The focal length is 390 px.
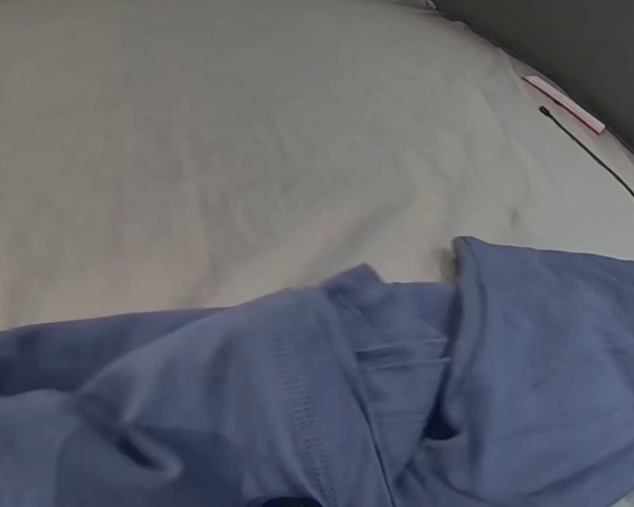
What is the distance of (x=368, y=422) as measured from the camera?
0.406ft

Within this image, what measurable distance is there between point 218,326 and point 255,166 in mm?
136

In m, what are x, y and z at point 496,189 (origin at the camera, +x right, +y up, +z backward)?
(0.151, 0.059, -0.305)

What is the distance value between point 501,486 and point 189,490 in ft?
0.418

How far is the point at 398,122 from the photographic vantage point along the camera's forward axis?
13.35 inches

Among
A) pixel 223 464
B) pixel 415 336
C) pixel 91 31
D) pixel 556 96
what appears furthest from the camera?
pixel 556 96

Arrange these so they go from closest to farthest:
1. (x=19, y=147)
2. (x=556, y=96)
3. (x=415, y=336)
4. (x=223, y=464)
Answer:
(x=223, y=464) → (x=415, y=336) → (x=19, y=147) → (x=556, y=96)

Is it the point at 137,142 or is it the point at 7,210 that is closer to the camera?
the point at 7,210

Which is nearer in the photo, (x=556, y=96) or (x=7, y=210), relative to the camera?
(x=7, y=210)

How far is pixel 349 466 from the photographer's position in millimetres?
112

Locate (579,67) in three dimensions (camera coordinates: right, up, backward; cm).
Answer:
(69.1, 53.6, -81.9)

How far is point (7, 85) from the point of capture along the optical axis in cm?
27.1

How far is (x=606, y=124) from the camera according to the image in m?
0.786

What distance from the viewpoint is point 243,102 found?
0.973 ft

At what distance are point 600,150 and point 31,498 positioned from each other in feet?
2.768

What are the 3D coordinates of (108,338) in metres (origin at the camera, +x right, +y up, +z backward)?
(-0.081, -0.030, -0.132)

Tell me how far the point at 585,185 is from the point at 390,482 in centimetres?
45.4

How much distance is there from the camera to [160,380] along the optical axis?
11.3cm

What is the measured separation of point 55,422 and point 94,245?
91 mm

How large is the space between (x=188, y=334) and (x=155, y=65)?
12.31 inches

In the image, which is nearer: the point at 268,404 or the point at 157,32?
the point at 268,404

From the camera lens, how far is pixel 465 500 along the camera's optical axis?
12.7 cm

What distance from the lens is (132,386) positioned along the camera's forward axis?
0.112m
